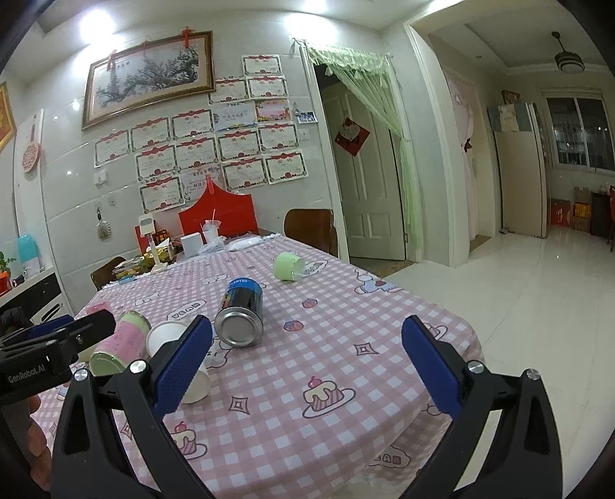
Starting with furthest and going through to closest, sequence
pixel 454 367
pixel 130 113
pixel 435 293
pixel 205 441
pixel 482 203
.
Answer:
pixel 482 203 > pixel 435 293 > pixel 130 113 > pixel 205 441 > pixel 454 367

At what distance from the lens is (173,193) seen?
1233 mm

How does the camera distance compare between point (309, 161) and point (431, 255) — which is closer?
point (309, 161)

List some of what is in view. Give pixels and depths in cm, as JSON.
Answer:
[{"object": "cup", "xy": [161, 336], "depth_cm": 22.7}]

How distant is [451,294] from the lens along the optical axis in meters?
1.52

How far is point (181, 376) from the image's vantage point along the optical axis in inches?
2.95

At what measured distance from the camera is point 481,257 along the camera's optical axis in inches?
76.41

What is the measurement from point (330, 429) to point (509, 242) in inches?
122.41

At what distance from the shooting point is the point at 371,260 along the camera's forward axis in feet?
8.27

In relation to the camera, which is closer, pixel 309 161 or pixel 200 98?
pixel 200 98

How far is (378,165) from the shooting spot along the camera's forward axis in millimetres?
2153

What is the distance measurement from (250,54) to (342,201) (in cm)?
179.0

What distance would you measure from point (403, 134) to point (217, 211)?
1728mm

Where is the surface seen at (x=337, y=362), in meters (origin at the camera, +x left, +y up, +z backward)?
(-0.035, -0.125, -0.244)

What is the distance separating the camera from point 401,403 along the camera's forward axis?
17.0cm

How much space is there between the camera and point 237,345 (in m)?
0.29

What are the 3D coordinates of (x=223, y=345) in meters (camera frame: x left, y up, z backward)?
(0.120, -0.136, -0.311)

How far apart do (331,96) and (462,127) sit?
55.03 inches
